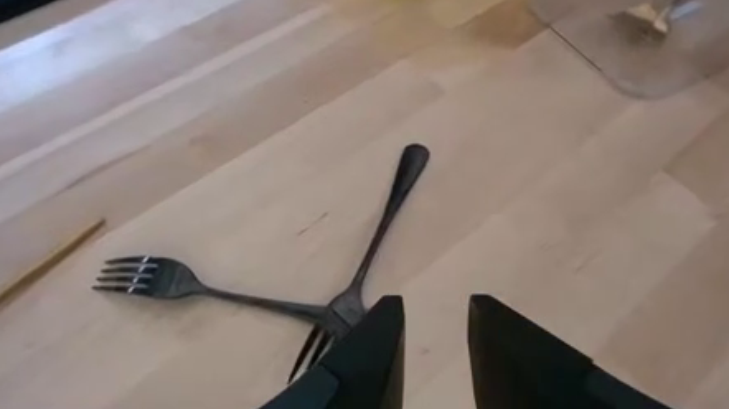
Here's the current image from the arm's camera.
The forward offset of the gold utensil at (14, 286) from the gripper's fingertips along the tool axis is 6.8 inches.
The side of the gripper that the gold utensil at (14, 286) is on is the left.
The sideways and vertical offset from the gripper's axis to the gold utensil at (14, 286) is 8.7 inches left and 3.2 inches down.
